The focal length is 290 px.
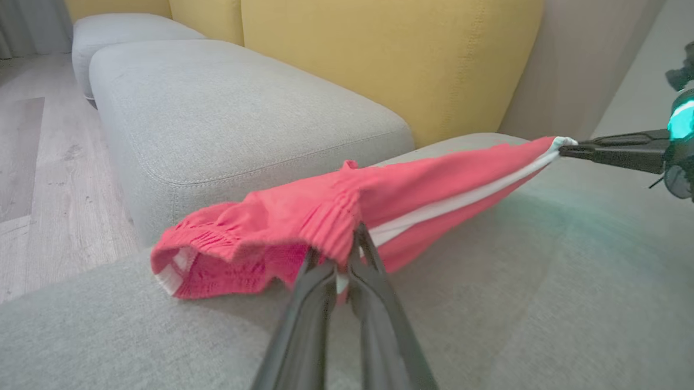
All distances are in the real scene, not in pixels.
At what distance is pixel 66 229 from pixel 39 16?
2.63 metres

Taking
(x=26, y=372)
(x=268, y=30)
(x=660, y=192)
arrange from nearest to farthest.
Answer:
(x=26, y=372) → (x=660, y=192) → (x=268, y=30)

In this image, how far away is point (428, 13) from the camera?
24.65 inches

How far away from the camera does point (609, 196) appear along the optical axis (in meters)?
0.38

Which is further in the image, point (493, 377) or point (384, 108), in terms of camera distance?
point (384, 108)

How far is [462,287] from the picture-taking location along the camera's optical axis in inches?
8.71

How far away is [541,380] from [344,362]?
0.397 ft

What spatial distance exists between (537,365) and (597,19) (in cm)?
83.3

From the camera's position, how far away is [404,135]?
65.8cm

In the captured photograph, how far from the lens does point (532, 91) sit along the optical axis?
793 millimetres

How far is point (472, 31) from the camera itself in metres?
0.59

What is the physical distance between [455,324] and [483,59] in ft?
2.00

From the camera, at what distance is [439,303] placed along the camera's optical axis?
20.7cm

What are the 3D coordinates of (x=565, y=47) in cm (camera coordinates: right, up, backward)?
(54.1, 36.8, -71.5)

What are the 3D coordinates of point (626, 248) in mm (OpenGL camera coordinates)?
(287, -55, -288)

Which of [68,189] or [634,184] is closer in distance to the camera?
[634,184]

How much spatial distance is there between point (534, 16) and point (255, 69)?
70.3 centimetres

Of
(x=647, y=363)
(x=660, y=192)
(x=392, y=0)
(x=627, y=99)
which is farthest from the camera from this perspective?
(x=627, y=99)

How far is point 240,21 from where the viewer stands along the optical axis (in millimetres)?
1302

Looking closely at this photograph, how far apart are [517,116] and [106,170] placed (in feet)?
4.39

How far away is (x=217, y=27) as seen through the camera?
143.6 centimetres

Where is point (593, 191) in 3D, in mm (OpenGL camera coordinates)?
(336, 5, -388)
